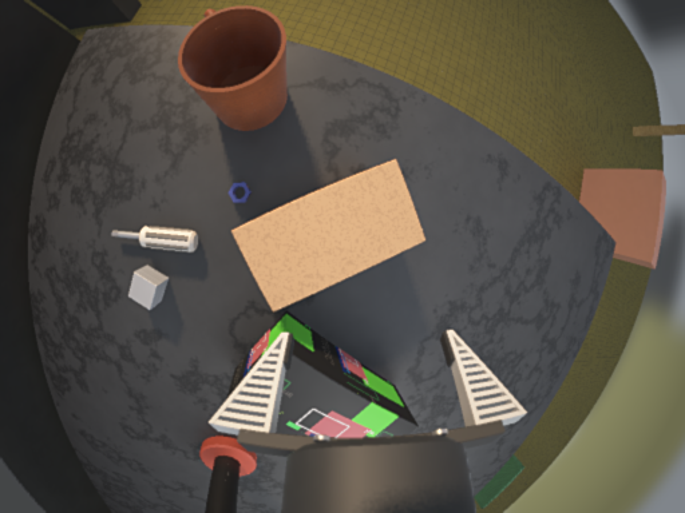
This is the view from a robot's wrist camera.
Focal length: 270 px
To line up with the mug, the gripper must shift left.
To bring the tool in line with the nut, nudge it left.
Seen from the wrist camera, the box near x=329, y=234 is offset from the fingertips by 23 millimetres left.
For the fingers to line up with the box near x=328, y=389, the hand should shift 25 millimetres left.
